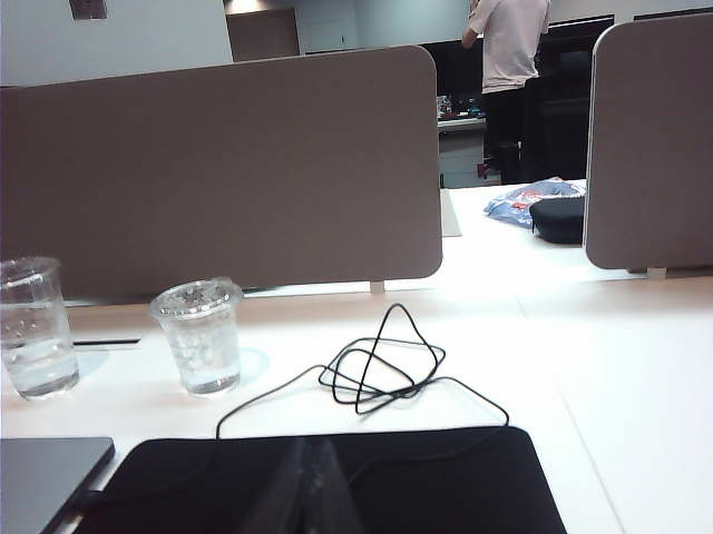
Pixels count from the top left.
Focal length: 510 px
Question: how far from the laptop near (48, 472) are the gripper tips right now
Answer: ~0.443m

